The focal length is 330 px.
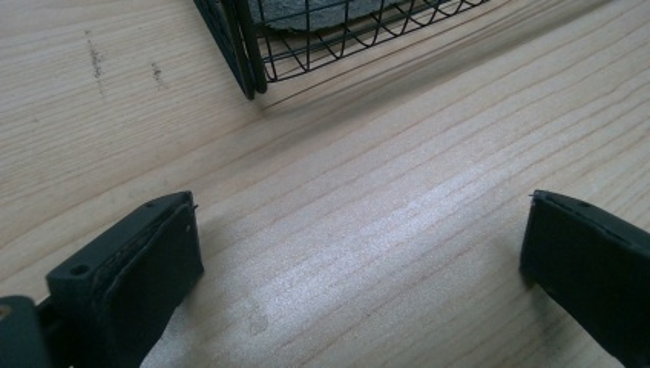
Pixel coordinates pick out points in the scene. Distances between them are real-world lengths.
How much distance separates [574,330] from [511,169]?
0.050 m

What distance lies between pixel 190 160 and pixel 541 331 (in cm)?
11.8

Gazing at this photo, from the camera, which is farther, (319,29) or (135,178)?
(319,29)

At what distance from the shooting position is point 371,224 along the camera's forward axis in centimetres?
10.3

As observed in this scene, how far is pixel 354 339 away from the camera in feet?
0.291

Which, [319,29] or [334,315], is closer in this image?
[334,315]

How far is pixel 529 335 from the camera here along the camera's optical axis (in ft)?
0.291

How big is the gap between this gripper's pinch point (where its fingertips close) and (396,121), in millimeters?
35

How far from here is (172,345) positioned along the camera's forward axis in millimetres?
88

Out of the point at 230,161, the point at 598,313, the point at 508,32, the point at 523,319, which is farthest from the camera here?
the point at 508,32

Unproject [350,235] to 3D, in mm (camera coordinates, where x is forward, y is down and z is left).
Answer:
(102, 16, -8)

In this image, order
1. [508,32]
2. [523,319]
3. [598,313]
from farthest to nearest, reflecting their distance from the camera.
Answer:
[508,32] → [523,319] → [598,313]

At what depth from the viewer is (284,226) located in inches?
4.06

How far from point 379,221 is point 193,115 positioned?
0.077 meters

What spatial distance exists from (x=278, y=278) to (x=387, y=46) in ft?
0.336

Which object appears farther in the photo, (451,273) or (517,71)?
(517,71)

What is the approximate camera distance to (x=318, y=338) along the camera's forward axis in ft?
0.291

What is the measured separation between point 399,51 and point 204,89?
0.262 ft

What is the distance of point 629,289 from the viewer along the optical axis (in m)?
0.061

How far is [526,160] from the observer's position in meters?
0.113

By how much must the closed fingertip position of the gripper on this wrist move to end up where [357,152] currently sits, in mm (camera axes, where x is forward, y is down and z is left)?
(2, -18, -2)

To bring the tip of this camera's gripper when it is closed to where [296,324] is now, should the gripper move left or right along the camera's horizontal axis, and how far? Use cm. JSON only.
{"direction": "left", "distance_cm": 1.7}

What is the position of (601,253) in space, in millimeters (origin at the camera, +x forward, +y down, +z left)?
(66, 14, -55)

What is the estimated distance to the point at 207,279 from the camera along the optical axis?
0.314ft

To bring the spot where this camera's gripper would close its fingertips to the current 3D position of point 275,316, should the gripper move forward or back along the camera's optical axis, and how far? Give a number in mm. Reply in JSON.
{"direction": "back", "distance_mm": 22}

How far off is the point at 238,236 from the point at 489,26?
0.447 ft

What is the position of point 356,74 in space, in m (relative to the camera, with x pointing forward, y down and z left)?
(0.131, -0.043, -0.012)
